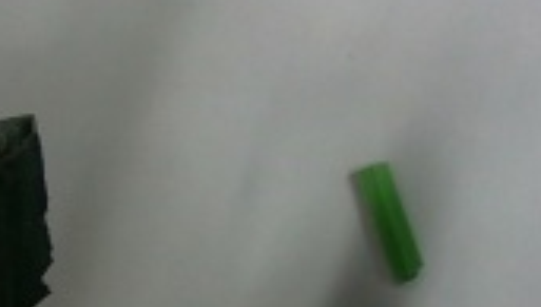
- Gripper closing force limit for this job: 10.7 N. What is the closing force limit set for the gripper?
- The closing force limit is 10.7 N.
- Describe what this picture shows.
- A short green stick-like piece lies on a plain pale grey surface, with a dark, jagged-edged object partly in view at the left edge.
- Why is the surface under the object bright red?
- The surface isn't red; it is a pale grey or off-white.
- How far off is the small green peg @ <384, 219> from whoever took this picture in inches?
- Approximately 5.8in
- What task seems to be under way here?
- It looks like the gripper is about to pick up the small green piece, though the photo alone doesn't confirm it.
